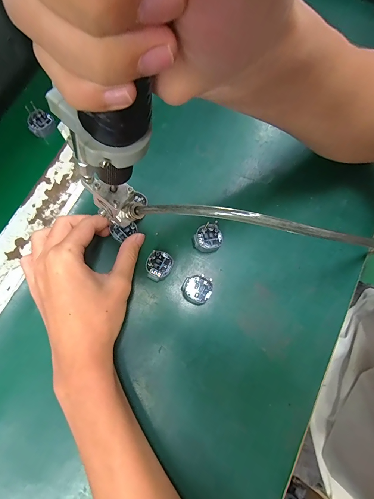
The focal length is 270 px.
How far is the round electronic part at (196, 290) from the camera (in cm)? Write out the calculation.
Opposite edges: (180, 289), (212, 289)
Real span ≈ 3.1 cm
Apparent span = 212 − 180 = 32 px
Depth = focal length × real span ÷ apparent span = 270 × 3.1 ÷ 32 = 26.2 cm
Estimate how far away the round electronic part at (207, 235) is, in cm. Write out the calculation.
Opposite edges: (207, 222), (207, 253)
Real span ≈ 3.1 cm
Apparent span = 253 − 222 = 31 px
Depth = focal length × real span ÷ apparent span = 270 × 3.1 ÷ 31 = 27.0 cm
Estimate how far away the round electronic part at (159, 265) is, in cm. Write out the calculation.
Opposite edges: (158, 250), (158, 281)
Real span ≈ 3.1 cm
Apparent span = 281 − 250 = 31 px
Depth = focal length × real span ÷ apparent span = 270 × 3.1 ÷ 31 = 27.0 cm
